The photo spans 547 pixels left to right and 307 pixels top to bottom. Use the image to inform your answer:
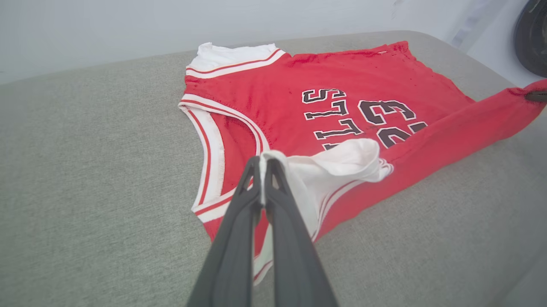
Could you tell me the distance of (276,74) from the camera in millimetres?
332

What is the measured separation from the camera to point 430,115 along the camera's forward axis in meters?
0.307

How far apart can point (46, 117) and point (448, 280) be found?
49.4cm

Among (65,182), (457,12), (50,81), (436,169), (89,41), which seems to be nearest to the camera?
(65,182)

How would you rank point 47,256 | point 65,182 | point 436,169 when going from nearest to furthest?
point 47,256, point 65,182, point 436,169

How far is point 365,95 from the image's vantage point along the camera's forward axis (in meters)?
0.320

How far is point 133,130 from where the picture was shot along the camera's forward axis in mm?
245

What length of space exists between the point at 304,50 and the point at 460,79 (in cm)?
31.6

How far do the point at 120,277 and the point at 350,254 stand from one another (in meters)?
0.197

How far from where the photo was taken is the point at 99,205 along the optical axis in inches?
7.40

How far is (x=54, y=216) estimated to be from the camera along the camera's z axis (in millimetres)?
179

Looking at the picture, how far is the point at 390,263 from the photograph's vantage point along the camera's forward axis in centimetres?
19.3

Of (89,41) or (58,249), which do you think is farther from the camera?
(89,41)

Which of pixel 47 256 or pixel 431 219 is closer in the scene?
pixel 47 256

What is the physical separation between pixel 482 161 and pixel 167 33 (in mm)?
675

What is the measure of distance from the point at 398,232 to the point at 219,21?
59.2 cm

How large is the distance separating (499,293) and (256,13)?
68.3 cm

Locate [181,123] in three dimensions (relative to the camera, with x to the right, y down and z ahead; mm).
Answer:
(-115, -27, 258)

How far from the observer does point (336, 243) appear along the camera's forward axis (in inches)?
7.71

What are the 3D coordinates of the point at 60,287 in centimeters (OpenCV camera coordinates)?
(-16.6, 11.2, 14.9)

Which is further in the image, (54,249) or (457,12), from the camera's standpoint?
(457,12)

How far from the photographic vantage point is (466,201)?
0.791 feet

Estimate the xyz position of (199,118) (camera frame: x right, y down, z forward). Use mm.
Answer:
(-93, -33, 262)
